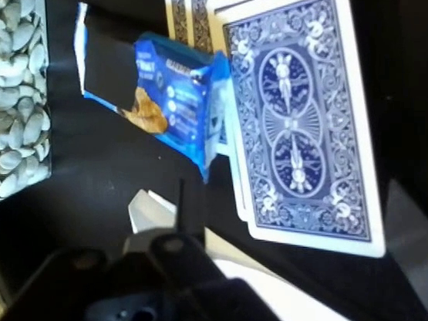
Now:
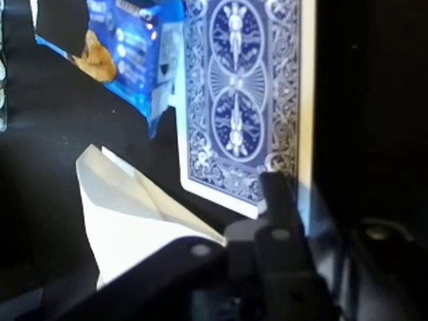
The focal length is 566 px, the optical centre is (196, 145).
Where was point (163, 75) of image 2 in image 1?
[213, 126]
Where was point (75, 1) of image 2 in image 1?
[124, 61]
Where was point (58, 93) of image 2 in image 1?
[104, 142]
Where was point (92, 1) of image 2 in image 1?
[142, 61]
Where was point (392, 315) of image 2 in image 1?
on the gripper
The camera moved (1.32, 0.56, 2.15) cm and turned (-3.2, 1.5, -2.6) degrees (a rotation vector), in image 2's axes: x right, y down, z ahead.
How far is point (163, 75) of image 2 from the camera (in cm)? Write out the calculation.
In image 1: (213, 126)
Lens distortion: small
Without the rotation = (213, 126) rotated by (3.2, -1.5, 2.6) degrees = (200, 95)
Disparity in x = 200 - 163 = 37 px
Pixels from centre = 200 - 196 = 4 px
Depth = (focal length * move right - pixels from centre * move ahead) / disparity = (566 * 1.32 - 4 * 2.15) / 37 = (747.12 - 8.6) / 37 = 738.52 / 37 = 20.0 cm
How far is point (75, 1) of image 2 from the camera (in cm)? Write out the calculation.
In image 1: (124, 61)
Lens distortion: small
Without the rotation = (124, 61) rotated by (3.2, -1.5, 2.6) degrees = (113, 24)
Disparity in x = 113 - 75 = 38 px
Pixels from centre = 113 - 196 = -83 px
Depth = (focal length * move right - pixels from centre * move ahead) / disparity = (566 * 1.32 - (-83) * 2.15) / 38 = (747.12 - (-178.45)) / 38 = 925.57 / 38 = 24.4 cm
